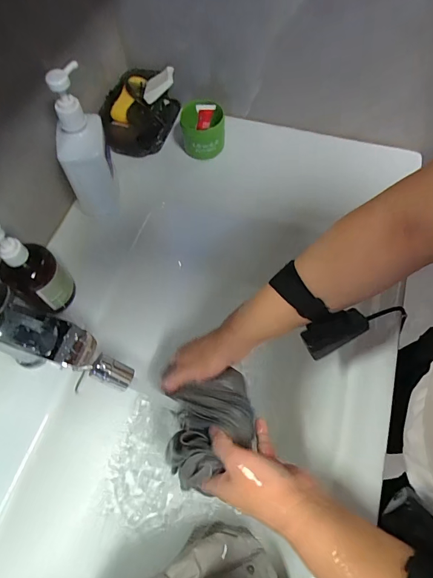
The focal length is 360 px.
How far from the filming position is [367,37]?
61.3cm

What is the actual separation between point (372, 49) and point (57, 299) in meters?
0.668

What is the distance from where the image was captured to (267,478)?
0.313m

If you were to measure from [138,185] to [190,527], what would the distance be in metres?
0.484

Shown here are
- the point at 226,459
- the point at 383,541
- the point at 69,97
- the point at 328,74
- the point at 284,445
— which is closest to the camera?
the point at 383,541

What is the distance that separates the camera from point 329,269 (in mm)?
353

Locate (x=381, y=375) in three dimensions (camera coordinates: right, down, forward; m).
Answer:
(0.205, 0.107, 0.450)

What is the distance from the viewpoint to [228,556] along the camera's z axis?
40.3cm

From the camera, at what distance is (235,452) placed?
335mm

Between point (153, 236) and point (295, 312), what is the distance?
282mm

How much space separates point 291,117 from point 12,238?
2.118 feet

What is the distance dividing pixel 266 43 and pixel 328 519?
0.621 meters

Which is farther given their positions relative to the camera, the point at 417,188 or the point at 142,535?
the point at 142,535

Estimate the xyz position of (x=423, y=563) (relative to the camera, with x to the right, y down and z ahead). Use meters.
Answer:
(0.150, 0.199, 0.259)

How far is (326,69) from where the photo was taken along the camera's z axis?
0.667m

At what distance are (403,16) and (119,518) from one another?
87.7 centimetres

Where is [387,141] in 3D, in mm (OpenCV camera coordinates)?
(288, -248, 624)

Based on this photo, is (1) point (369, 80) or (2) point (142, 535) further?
(1) point (369, 80)

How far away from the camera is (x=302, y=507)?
29.4cm

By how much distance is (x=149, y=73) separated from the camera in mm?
613

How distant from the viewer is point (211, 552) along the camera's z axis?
0.406 metres

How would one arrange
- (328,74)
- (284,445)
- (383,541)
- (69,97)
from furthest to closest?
(328,74)
(284,445)
(69,97)
(383,541)
